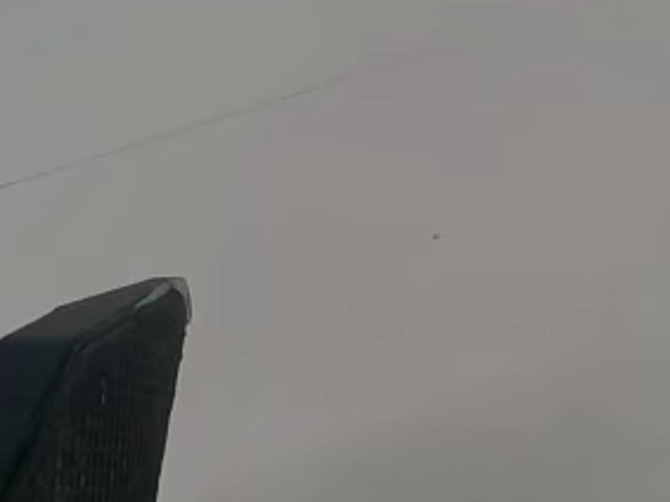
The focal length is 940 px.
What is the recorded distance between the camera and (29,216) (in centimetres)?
24.8

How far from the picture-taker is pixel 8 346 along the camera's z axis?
80 millimetres

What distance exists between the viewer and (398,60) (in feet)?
0.805

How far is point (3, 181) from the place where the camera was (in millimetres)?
264

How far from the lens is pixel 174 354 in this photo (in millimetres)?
102
